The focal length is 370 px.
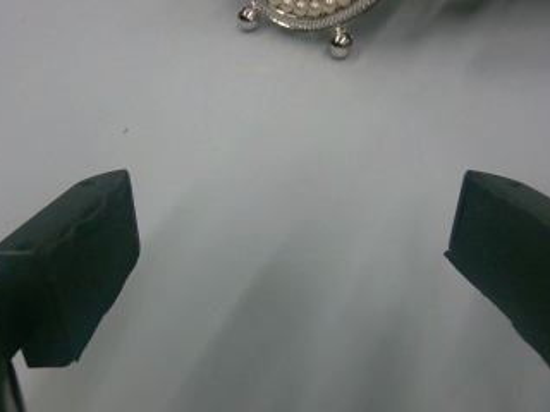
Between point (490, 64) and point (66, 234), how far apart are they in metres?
0.194

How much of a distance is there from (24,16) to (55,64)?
6.7 centimetres

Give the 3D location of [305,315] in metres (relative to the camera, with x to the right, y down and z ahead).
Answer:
(0.010, 0.036, 0.125)

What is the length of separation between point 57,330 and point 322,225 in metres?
0.096

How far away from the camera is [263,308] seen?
12.7 cm

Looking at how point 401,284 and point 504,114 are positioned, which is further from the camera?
point 504,114

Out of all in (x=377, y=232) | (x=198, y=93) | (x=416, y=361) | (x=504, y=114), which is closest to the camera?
(x=416, y=361)

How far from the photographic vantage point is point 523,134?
0.155m

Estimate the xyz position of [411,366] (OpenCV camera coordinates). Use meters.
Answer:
(0.041, 0.049, 0.113)

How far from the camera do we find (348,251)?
0.443 feet

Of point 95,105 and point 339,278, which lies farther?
point 95,105

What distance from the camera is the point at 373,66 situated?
0.186m

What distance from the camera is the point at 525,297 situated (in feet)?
0.242

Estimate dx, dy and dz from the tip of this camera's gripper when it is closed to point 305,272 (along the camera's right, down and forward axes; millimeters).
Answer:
(7, 28, 25)

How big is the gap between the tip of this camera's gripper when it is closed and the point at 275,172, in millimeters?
50

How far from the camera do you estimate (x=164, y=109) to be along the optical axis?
18.4cm

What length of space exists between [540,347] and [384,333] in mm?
53

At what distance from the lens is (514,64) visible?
17.7 centimetres

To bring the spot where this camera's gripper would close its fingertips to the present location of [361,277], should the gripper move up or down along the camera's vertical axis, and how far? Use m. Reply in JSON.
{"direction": "down", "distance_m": 0.029}

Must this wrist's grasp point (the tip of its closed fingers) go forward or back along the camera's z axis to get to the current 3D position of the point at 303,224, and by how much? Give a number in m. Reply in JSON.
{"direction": "forward", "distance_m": 0.035}

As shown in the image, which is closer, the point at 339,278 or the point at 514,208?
the point at 514,208

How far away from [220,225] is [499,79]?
0.472 ft

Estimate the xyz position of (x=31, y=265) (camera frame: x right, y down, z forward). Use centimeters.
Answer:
(-4.0, 1.0, 6.1)

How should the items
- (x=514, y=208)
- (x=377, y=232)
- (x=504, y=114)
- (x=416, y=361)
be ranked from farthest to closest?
(x=504, y=114), (x=377, y=232), (x=416, y=361), (x=514, y=208)

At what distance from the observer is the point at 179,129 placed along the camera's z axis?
175 mm

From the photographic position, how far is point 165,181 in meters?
0.160

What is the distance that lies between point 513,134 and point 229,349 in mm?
141
